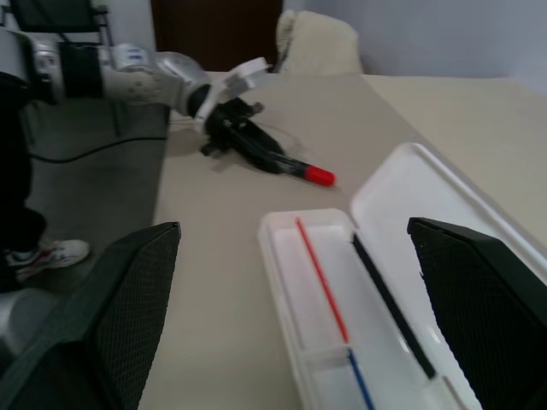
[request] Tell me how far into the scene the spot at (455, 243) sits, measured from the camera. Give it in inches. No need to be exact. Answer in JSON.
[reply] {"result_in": 3}
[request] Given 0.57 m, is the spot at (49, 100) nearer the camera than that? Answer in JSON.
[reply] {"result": true}
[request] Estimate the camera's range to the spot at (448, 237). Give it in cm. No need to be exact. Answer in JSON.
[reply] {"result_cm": 8}
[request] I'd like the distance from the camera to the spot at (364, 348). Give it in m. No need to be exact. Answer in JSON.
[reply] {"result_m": 0.24}
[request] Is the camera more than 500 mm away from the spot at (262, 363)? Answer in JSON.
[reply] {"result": false}
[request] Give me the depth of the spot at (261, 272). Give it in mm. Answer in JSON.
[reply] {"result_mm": 287}
